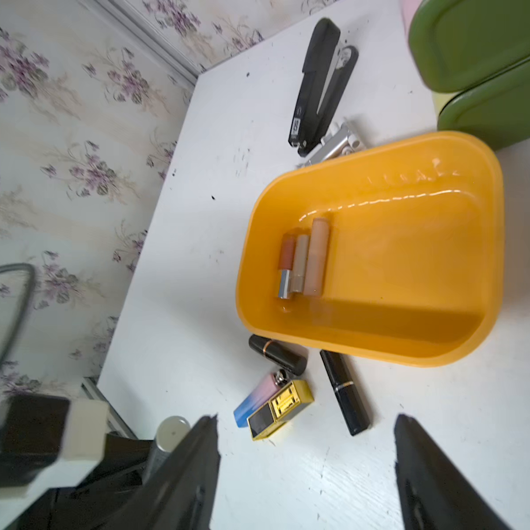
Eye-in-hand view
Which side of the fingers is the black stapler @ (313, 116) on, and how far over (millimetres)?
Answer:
14 millimeters right
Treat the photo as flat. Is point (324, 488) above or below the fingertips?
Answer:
Below
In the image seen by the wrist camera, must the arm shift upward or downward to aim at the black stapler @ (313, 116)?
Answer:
Up
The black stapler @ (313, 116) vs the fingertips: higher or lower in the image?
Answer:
Higher
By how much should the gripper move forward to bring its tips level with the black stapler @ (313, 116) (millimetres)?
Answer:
360 millimeters
